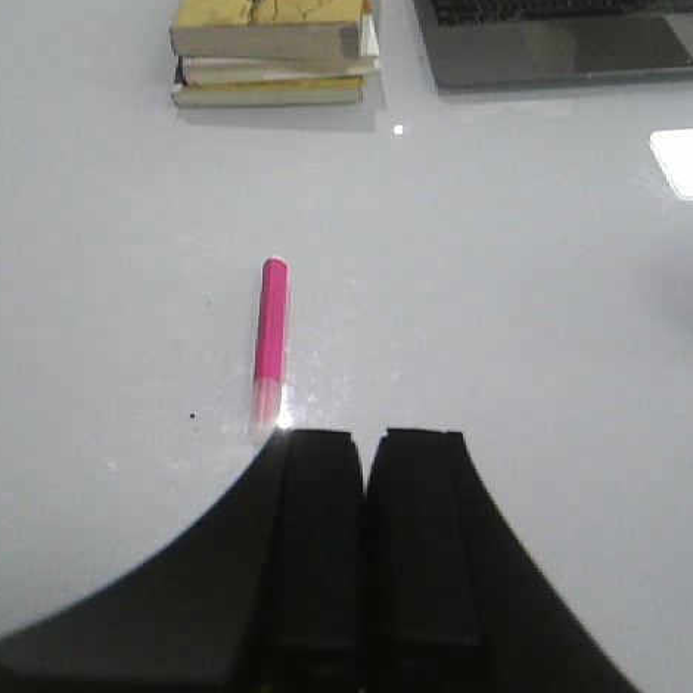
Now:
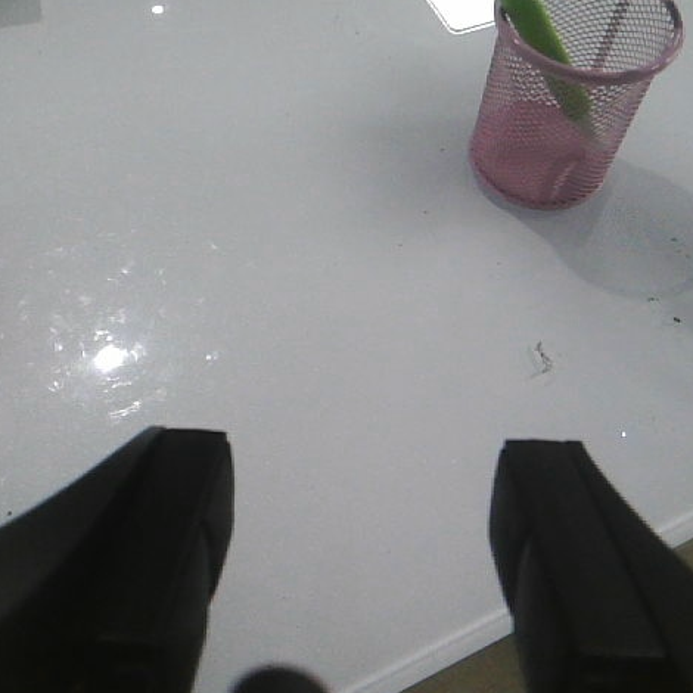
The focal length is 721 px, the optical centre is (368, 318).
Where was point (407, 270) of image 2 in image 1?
[657, 401]
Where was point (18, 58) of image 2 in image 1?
[351, 157]
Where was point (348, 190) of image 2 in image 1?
[611, 318]
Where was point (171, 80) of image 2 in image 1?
[469, 196]
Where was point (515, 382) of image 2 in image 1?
out of view
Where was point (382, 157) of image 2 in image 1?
[647, 296]
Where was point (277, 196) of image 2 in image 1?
[545, 309]
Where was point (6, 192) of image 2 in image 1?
[324, 257]
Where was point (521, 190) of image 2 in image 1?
out of view
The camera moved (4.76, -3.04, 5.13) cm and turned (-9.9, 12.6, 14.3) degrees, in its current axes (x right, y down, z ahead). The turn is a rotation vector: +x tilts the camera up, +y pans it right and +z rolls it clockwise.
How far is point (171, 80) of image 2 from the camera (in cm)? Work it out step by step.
In image 1: (469, 196)
Lens distortion: small
With the camera's turn undone = (469, 196) rotated by (9.9, -12.6, -14.3) degrees = (261, 61)
Disparity in x = 261 - 171 = 90 px
Pixels from centre = 261 - 368 = -107 px
Depth = (focal length * move right - pixels from centre * move ahead) / disparity = (721 * 4.76 - (-107) * 5.13) / 90 = (3431.96 - (-548.91)) / 90 = 3980.87 / 90 = 44.2 cm
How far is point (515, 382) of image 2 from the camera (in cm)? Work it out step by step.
In image 1: out of view, so can't triangulate
Depth by eye: about 35.5 cm
